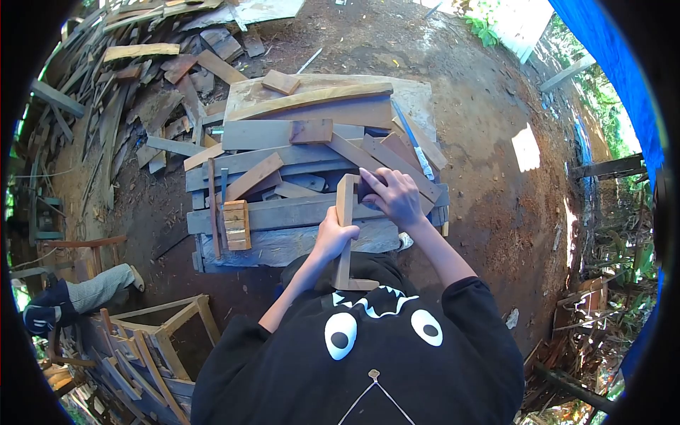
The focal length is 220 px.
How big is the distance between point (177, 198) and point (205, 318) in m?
0.879

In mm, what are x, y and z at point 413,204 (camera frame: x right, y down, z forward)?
(138, -24, 381)

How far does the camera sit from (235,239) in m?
0.609

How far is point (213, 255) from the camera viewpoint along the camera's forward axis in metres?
0.659

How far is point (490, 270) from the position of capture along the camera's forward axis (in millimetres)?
1500

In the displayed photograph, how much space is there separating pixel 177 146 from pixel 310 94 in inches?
22.81

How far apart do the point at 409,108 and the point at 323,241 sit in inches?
27.42

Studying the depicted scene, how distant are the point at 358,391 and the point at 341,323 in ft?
0.290

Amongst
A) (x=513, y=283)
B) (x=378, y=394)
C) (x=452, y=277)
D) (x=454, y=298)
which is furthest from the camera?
(x=513, y=283)

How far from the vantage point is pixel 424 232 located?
14.77 inches

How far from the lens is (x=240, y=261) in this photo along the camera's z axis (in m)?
0.667

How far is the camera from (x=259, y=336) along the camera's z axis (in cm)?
30.3

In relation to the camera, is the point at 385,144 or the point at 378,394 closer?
the point at 378,394

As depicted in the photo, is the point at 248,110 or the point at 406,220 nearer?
the point at 406,220

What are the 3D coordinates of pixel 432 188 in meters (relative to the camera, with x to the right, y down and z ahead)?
(0.321, -0.097, 0.687)

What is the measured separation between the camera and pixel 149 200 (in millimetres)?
1293

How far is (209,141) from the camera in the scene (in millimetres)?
790

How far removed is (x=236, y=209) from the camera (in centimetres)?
60.6

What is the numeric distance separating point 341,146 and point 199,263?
68.7cm

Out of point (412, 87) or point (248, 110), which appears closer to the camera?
point (248, 110)

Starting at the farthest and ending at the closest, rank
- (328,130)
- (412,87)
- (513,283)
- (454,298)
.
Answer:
(513,283) → (412,87) → (328,130) → (454,298)

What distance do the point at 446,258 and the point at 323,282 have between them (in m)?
0.246

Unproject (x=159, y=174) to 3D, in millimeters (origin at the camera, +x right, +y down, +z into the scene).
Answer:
(-1429, -348, 1282)
